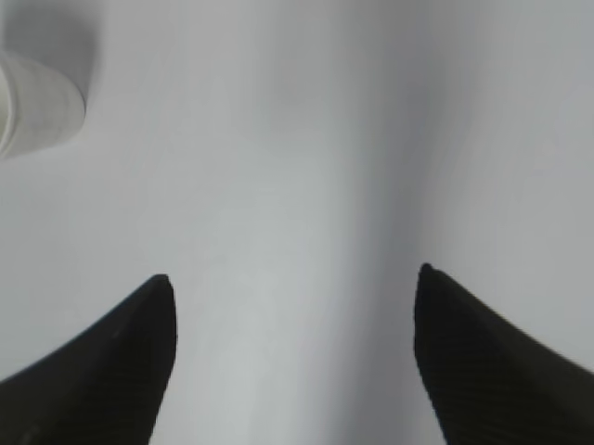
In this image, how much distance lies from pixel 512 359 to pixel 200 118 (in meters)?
0.258

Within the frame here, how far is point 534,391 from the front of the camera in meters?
0.069

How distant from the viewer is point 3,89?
0.781 ft

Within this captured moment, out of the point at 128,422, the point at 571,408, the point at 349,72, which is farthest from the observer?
the point at 349,72

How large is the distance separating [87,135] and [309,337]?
202 mm

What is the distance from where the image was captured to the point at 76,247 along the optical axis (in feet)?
1.026

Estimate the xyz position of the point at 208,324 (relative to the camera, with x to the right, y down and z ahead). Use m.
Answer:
(-0.063, 0.083, 0.316)

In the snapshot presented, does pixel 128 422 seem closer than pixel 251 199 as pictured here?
Yes

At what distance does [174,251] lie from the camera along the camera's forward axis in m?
0.311

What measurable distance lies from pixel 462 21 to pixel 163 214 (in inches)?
9.05

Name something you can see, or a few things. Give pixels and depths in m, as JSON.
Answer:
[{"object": "cup", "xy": [37, 104], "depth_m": 0.242}]

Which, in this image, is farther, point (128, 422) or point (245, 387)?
point (245, 387)

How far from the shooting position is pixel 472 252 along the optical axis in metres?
0.305

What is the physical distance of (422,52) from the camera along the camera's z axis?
0.291m

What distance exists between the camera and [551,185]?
298 mm

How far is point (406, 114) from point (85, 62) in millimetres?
211

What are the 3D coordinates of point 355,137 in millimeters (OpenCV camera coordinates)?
(37, -44, 298)

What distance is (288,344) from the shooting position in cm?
31.6
